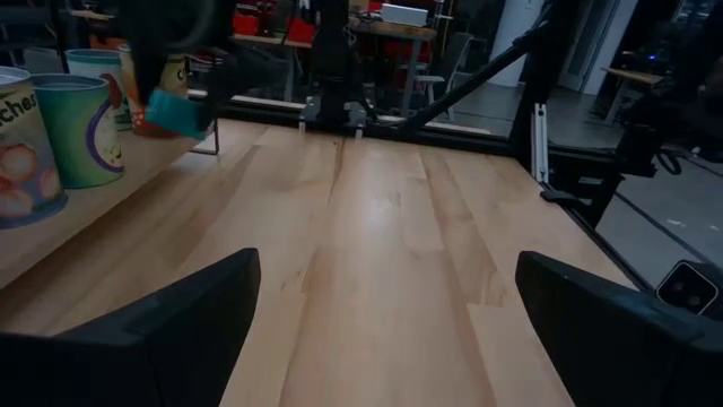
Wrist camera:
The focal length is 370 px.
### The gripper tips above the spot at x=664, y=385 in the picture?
yes

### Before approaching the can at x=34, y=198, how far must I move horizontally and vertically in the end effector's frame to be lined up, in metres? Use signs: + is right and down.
(-0.251, 0.029)

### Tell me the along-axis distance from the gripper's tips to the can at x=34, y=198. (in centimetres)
15.3

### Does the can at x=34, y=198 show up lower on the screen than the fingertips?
no

